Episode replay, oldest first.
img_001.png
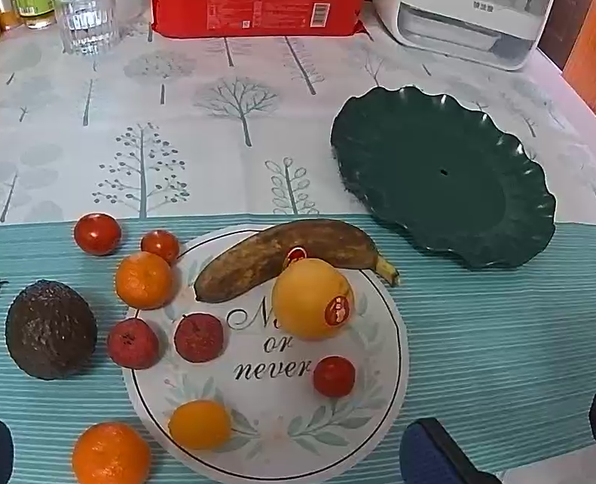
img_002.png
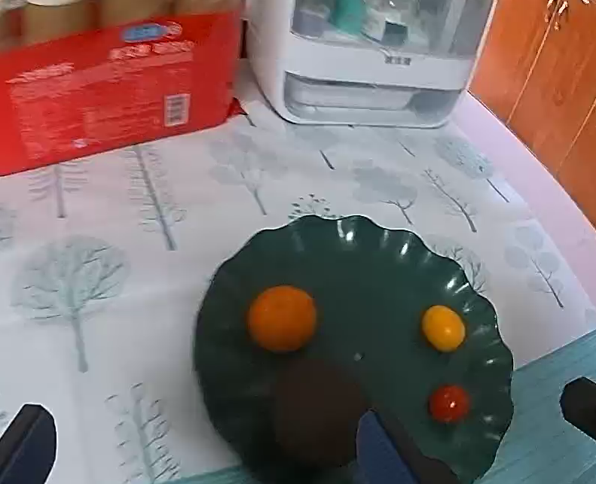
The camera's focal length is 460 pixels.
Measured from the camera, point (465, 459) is 27.8cm away.
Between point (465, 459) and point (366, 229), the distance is 20.1cm.
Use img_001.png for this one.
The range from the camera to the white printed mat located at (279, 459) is 26.8cm.
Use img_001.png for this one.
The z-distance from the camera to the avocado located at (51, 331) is 23.7cm.
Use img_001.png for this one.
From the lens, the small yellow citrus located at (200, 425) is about 25.0cm away.
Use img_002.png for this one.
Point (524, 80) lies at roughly 187.6cm from the camera.
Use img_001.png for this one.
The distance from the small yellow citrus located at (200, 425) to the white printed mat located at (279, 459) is 5.8cm.
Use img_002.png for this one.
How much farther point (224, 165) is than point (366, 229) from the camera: 6.0cm.
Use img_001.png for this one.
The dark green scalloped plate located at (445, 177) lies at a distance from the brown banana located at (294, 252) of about 20.4cm.
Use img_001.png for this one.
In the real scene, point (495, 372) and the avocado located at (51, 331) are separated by 31.9cm, point to point.
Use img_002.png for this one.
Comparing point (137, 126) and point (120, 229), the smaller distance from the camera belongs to point (120, 229).
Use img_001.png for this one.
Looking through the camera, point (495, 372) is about 33.3cm away.
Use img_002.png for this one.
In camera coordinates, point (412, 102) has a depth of 55.2cm.
